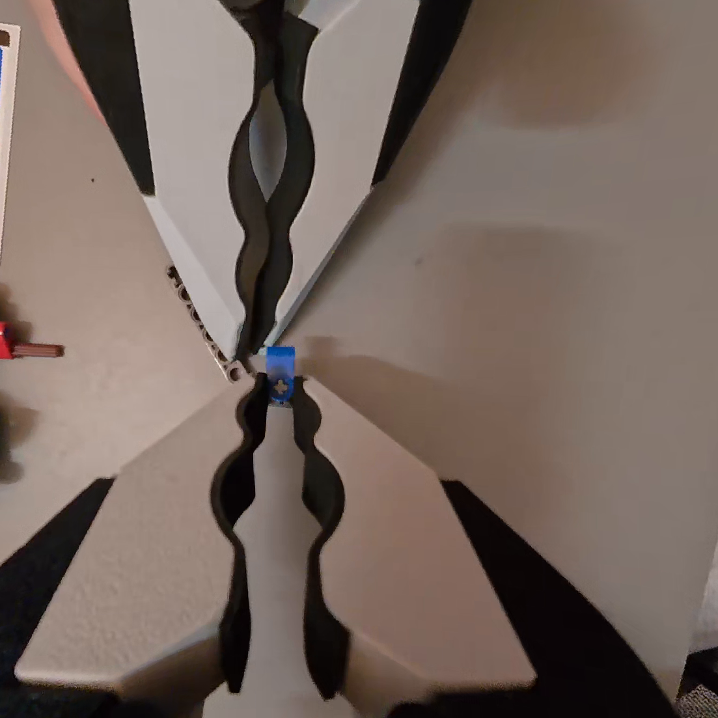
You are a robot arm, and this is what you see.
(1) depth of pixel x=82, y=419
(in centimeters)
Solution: 18.0cm
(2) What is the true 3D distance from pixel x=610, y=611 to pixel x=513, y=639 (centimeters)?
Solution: 16.7cm
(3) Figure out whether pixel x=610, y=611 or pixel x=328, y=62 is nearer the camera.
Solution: pixel x=328, y=62
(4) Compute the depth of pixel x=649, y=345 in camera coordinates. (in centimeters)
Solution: 20.7cm
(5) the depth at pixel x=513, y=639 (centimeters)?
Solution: 6.8cm
